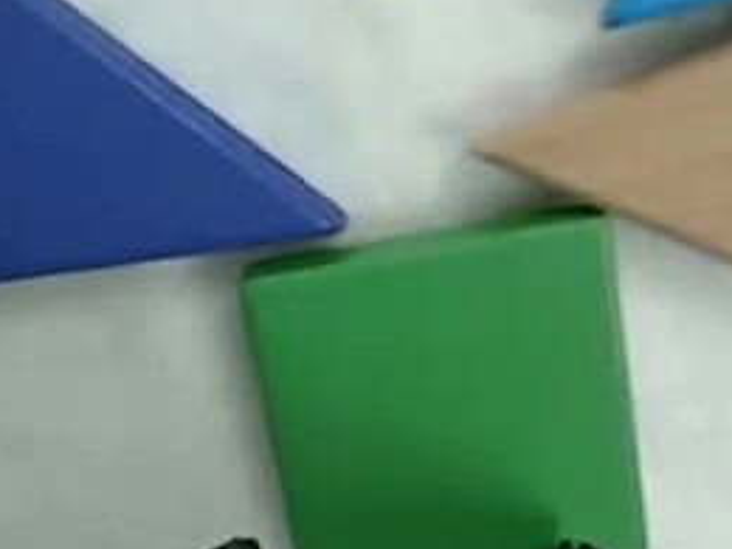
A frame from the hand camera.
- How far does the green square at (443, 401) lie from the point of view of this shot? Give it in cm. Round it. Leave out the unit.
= 12
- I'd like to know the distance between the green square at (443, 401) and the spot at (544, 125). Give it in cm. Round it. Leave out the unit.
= 3
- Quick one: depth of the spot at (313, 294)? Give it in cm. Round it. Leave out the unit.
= 12
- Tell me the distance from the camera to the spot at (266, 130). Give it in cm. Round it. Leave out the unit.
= 13
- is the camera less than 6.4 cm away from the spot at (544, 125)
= No.
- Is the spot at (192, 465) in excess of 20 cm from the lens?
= No.
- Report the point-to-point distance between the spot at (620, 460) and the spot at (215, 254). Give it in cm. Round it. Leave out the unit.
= 5
